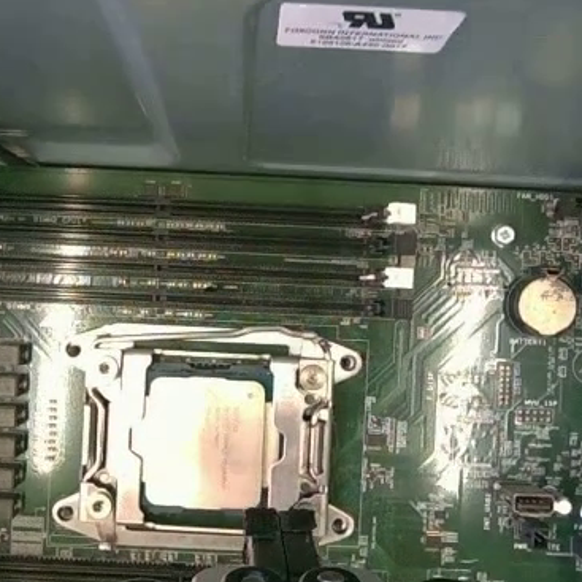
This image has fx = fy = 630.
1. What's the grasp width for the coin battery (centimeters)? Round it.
2
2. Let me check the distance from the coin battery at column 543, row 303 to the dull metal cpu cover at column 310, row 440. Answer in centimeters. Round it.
9
